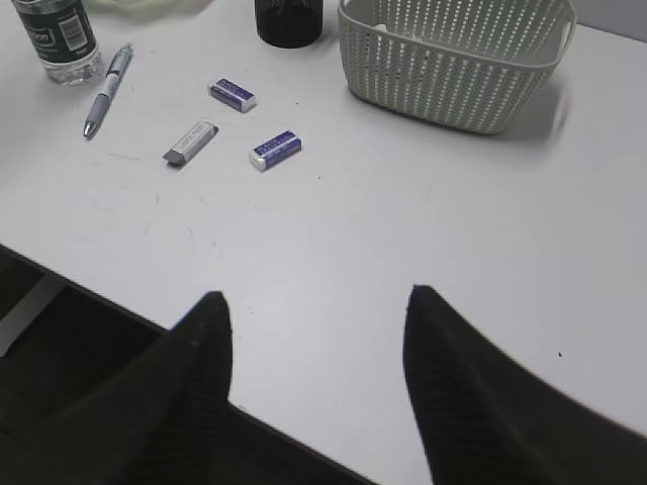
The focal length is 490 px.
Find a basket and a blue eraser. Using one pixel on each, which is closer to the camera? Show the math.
Basket: at (461, 65), depth ≈ 42.0 cm
Blue eraser: at (223, 90), depth ≈ 49.7 cm
Depths: 42.0 < 49.7
Closer: basket
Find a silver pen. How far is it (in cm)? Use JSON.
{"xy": [122, 60], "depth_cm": 53.4}
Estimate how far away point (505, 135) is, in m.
0.49
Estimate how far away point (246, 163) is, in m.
0.45
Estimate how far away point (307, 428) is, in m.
0.32
